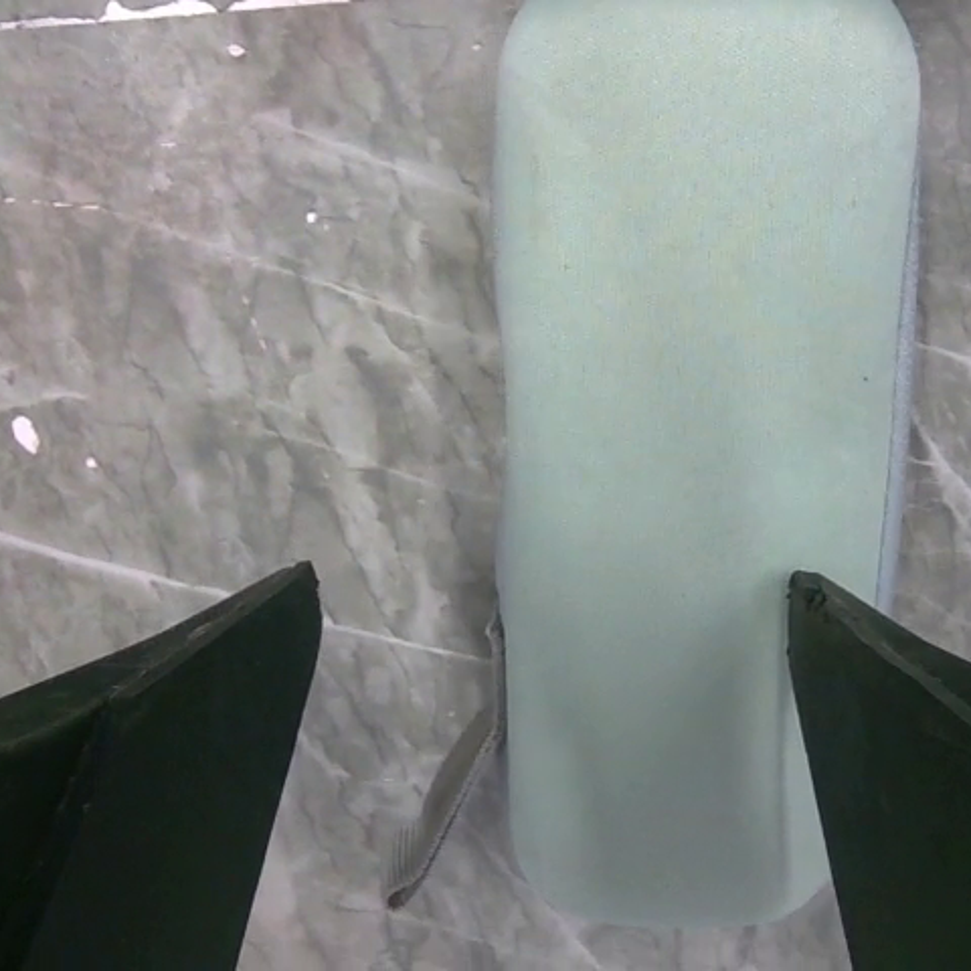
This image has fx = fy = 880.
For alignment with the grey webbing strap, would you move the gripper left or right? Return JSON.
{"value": "left"}

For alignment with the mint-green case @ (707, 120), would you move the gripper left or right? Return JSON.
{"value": "right"}

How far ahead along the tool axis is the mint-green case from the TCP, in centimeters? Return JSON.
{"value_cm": 4.6}

